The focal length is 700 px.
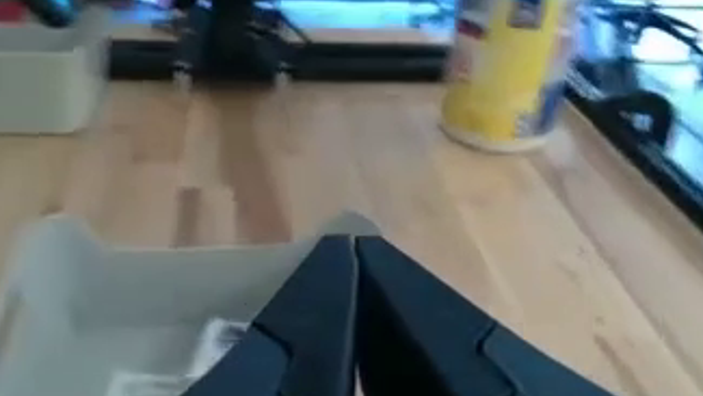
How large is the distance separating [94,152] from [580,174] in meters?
0.430

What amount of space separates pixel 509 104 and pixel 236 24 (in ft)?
0.989

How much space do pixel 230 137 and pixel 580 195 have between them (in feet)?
1.015

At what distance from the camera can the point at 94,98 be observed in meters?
0.653

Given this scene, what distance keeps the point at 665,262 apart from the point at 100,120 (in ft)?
1.619

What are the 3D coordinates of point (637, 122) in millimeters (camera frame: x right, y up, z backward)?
(279, 76, -709)

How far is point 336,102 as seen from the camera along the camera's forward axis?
72.3 cm

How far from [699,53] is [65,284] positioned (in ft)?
11.844

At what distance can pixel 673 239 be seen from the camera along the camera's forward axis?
0.562 meters

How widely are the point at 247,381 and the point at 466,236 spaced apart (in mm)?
485

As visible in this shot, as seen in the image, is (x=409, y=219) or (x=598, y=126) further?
(x=598, y=126)

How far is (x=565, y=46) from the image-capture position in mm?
616

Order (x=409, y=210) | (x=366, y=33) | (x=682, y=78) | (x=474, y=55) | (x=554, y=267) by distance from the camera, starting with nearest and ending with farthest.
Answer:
(x=554, y=267), (x=409, y=210), (x=474, y=55), (x=366, y=33), (x=682, y=78)

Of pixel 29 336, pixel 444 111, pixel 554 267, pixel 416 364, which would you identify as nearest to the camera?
pixel 416 364

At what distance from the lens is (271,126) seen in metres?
0.667

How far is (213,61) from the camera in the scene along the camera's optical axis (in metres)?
0.740

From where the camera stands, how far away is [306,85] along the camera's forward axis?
75.5 cm

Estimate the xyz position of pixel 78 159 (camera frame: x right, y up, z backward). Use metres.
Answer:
(-0.234, 0.033, -0.585)

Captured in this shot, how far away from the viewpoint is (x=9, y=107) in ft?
1.951

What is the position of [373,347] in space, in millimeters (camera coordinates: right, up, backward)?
(2, -18, -89)

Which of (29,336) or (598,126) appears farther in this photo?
(598,126)

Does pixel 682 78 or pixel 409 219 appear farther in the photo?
pixel 682 78

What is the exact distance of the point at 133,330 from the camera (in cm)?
41.8
